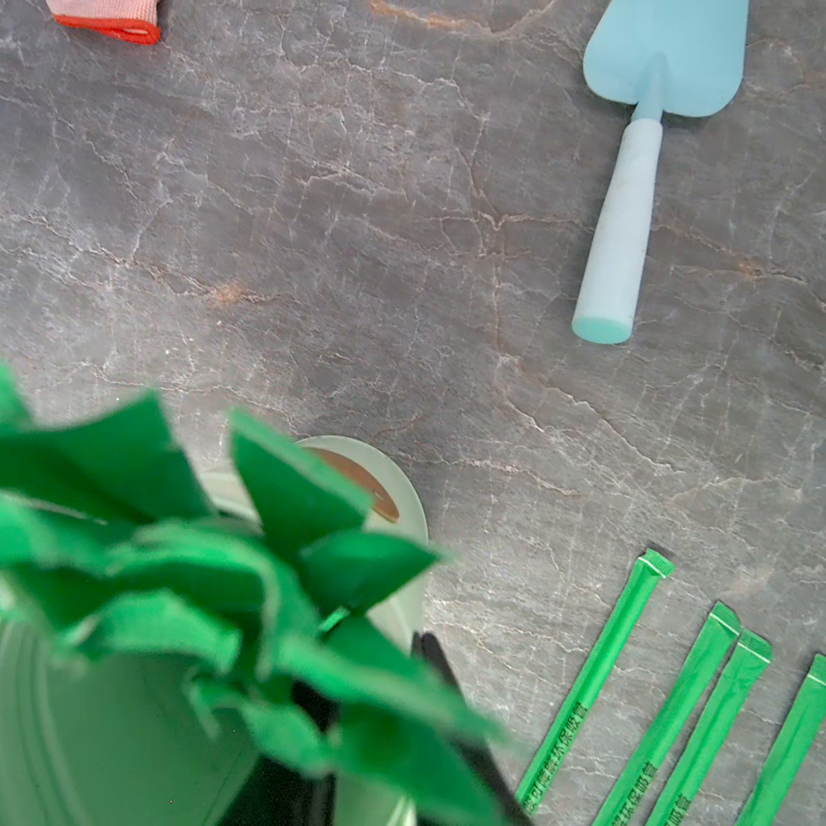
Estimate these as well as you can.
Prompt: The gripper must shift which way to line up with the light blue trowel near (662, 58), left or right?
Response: Hmm, right.

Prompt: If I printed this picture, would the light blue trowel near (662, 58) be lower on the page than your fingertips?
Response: No.

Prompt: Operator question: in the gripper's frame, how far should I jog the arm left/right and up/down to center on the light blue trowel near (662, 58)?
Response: It's 14.2cm to the right and 12.7cm up in the gripper's frame.

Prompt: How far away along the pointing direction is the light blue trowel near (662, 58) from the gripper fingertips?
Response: The light blue trowel near (662, 58): 21.3cm.

